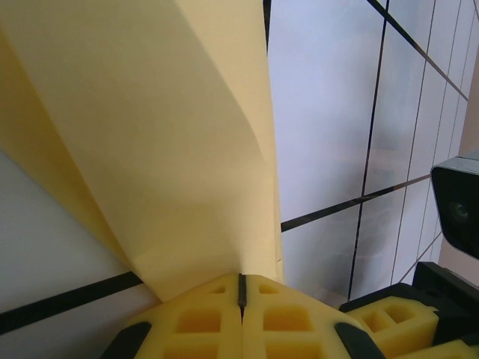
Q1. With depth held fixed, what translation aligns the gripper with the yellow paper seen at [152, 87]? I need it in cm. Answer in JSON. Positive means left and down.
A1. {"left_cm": 2.0, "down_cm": -6.2}

